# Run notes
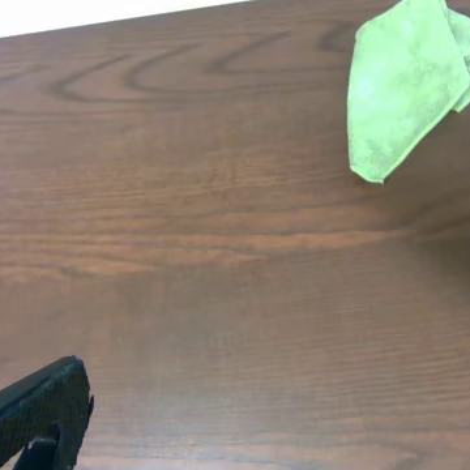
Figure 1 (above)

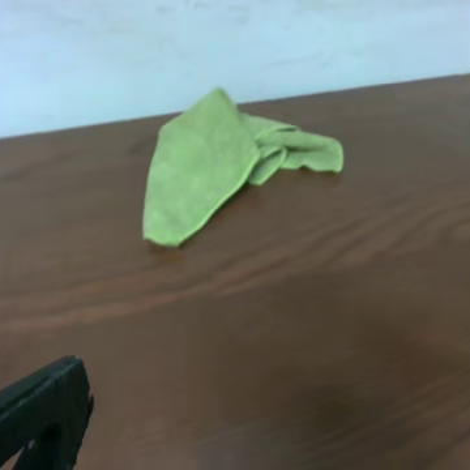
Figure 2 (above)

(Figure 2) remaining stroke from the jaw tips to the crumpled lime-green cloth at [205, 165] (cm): 36.1
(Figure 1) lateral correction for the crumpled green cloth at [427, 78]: right
